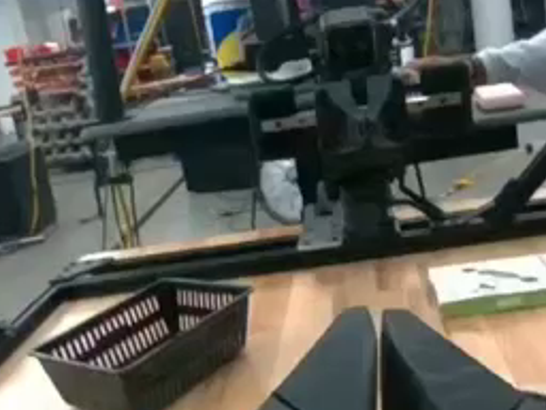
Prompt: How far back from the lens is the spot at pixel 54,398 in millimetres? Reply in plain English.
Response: The z-distance from the camera to the spot at pixel 54,398 is 611 millimetres.

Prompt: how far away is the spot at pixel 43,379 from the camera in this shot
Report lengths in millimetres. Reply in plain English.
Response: Judging by eye, the spot at pixel 43,379 is 646 millimetres from the camera.

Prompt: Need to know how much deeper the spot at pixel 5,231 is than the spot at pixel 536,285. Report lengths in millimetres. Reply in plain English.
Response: Depth-wise, the spot at pixel 5,231 exceeds the spot at pixel 536,285 by 3050 millimetres.

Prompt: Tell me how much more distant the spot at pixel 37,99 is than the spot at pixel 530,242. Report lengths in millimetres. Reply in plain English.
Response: Taking the spot at pixel 530,242 as the reference, the spot at pixel 37,99 is farther away by 2964 millimetres.

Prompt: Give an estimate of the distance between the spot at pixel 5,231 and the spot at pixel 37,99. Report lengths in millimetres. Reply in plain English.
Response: As the crow flies, the spot at pixel 5,231 to the spot at pixel 37,99 is 711 millimetres.

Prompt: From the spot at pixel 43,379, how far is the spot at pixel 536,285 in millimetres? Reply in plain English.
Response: The vector from the spot at pixel 43,379 to the spot at pixel 536,285 has a length of 457 millimetres.

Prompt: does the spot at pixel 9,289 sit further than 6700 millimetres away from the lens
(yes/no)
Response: no

